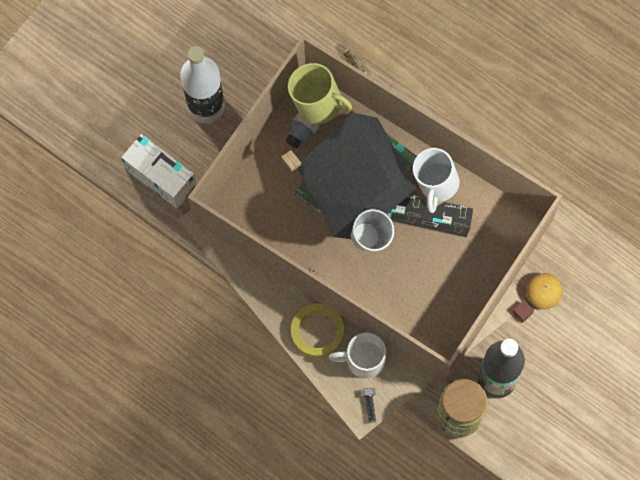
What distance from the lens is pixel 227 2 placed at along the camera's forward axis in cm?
411.5

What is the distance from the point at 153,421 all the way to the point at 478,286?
1.19m

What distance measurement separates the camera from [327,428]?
189.45 inches

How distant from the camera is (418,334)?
12.860 ft

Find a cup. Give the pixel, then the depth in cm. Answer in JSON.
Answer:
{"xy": [372, 231], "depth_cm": 384.8}

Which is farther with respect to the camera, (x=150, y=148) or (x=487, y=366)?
(x=150, y=148)

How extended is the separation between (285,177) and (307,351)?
367 millimetres

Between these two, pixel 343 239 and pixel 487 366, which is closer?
pixel 487 366

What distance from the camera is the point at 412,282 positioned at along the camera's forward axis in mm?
3948

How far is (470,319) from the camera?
392.7 cm

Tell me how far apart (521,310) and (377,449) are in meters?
1.00

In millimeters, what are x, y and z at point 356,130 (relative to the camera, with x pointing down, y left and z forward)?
(-212, -71, 3836)

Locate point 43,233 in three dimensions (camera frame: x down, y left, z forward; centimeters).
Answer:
(-1.6, 69.0, 495.0)

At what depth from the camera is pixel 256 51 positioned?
4086 mm

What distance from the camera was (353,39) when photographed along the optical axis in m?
5.08

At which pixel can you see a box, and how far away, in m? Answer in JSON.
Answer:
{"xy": [355, 173], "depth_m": 3.829}

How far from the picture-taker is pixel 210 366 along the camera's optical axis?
15.931 feet

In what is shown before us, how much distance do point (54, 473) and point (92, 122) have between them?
110.7 centimetres
